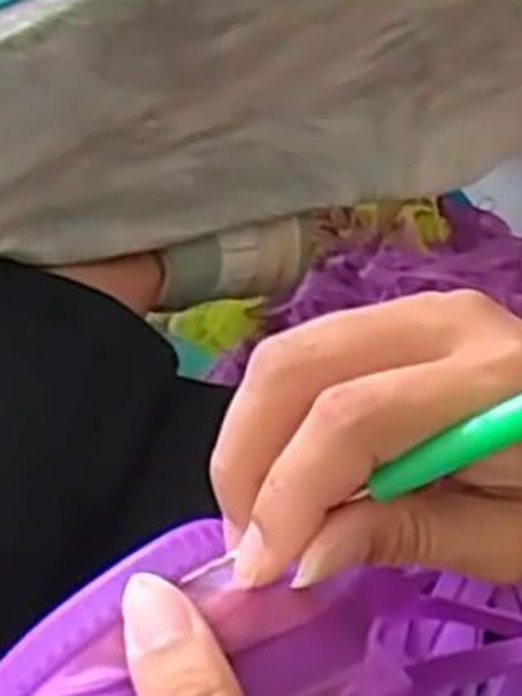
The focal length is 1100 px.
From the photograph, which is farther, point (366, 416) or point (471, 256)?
point (471, 256)

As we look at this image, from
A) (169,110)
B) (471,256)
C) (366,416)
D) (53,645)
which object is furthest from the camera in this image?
(471,256)

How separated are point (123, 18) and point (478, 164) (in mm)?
355

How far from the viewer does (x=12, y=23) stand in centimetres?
43.4

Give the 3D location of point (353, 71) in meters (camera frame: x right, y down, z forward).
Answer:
(0.053, -0.158, 0.614)

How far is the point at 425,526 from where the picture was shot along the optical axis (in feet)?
0.883

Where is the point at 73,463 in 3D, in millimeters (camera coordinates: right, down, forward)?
(-80, 48, 483)

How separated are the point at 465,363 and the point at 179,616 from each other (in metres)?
0.088

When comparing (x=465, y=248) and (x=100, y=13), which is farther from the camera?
(x=465, y=248)

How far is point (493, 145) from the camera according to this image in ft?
2.414

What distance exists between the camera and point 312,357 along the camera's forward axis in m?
0.260

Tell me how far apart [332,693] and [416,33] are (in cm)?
41.2

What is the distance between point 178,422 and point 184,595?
318 mm

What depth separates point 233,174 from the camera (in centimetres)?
60.8

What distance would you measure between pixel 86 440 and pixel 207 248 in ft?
0.496

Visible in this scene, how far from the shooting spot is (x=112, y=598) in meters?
0.277

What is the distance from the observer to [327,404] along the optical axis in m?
0.247

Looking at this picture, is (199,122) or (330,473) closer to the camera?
(330,473)

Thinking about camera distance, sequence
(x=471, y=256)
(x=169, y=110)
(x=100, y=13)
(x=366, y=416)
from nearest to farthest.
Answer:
1. (x=366, y=416)
2. (x=100, y=13)
3. (x=169, y=110)
4. (x=471, y=256)

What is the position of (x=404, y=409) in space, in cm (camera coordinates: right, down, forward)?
(3.2, 1.3, 24.7)

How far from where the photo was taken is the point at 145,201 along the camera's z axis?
22.39 inches

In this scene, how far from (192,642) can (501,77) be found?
526 millimetres

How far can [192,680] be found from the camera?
25.6 cm
